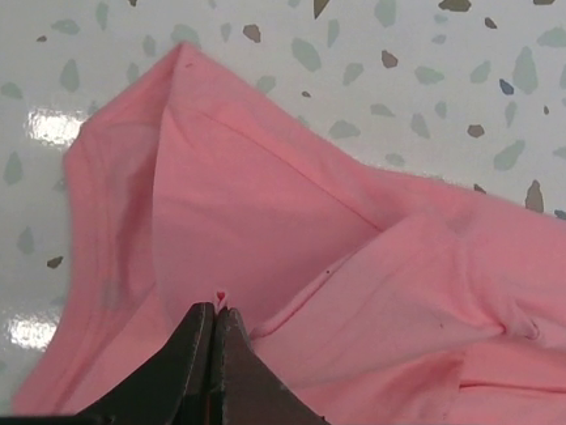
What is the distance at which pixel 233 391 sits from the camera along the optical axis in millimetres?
83

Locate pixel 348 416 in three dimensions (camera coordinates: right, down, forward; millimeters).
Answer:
(36, 114, 284)

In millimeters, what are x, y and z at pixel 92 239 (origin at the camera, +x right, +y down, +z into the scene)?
(-101, 15, 263)

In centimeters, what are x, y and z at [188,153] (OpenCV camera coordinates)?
(-5.0, -3.1, 26.7)

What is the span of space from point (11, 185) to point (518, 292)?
0.287 meters

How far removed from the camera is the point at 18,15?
0.257 metres

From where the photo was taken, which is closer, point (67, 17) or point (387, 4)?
point (67, 17)

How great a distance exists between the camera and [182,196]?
0.268 meters

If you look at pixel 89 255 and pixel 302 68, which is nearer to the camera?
pixel 89 255

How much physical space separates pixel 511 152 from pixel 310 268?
0.458 feet

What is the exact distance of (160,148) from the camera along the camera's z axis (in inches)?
10.34

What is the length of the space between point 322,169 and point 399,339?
0.329 feet

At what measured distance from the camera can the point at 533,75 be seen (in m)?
0.313

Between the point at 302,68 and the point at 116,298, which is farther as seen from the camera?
the point at 302,68

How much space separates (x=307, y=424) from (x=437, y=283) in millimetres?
263

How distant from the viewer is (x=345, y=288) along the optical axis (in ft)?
0.889

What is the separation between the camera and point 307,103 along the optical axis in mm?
287

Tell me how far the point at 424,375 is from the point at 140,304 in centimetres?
16.4

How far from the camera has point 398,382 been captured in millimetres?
288

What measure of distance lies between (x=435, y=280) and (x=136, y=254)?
16.2 centimetres

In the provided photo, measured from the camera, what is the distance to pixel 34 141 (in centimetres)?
25.8
